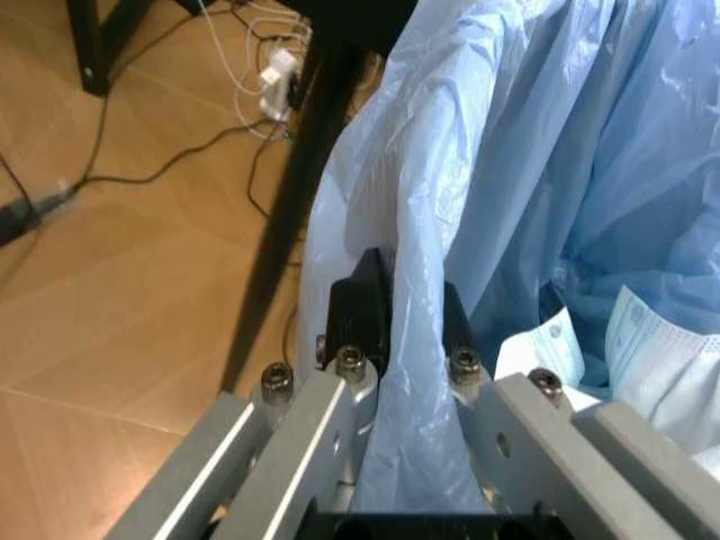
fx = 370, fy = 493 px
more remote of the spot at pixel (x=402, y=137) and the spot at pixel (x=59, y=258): the spot at pixel (x=59, y=258)
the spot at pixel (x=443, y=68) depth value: 12 cm
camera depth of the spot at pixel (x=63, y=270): 81 cm
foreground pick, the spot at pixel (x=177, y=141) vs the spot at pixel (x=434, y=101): the spot at pixel (x=434, y=101)
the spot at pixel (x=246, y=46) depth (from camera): 139 cm
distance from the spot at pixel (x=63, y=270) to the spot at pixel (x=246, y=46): 90 cm
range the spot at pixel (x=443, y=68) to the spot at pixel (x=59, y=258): 100 cm
